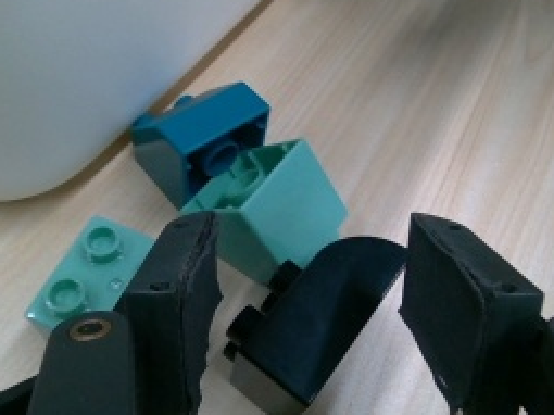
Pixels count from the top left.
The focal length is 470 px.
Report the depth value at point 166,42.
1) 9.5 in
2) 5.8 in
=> 2)
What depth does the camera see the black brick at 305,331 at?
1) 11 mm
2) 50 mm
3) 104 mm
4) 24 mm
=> 3)
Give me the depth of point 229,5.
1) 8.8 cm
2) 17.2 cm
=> 2)
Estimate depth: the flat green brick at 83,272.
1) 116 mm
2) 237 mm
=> 1)
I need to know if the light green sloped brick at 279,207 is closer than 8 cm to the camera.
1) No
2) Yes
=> 1)
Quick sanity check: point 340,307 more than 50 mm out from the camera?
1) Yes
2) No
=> 1)
